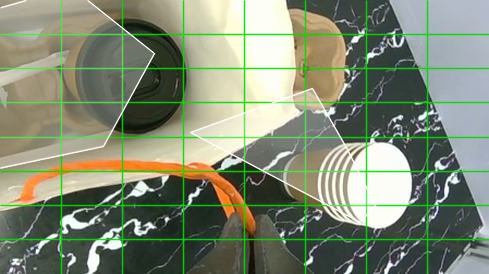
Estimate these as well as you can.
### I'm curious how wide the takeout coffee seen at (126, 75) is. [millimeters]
86 millimeters

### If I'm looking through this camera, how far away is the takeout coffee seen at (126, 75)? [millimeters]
323 millimeters

